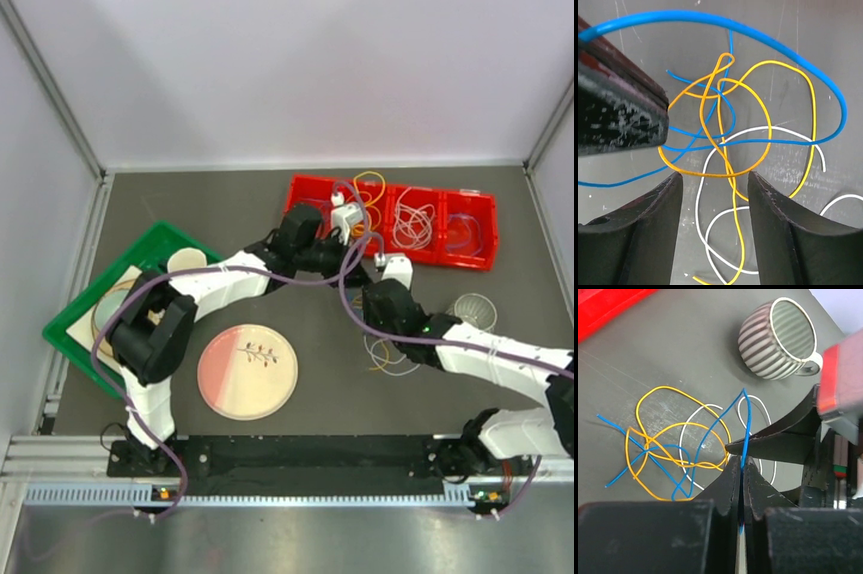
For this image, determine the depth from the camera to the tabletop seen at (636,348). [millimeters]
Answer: 263 mm
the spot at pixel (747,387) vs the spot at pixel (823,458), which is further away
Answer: the spot at pixel (747,387)
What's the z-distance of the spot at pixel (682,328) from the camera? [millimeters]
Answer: 296 mm
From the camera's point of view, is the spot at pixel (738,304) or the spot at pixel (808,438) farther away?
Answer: the spot at pixel (738,304)
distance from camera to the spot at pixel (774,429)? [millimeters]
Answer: 188 mm
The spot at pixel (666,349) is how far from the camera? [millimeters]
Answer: 281 mm
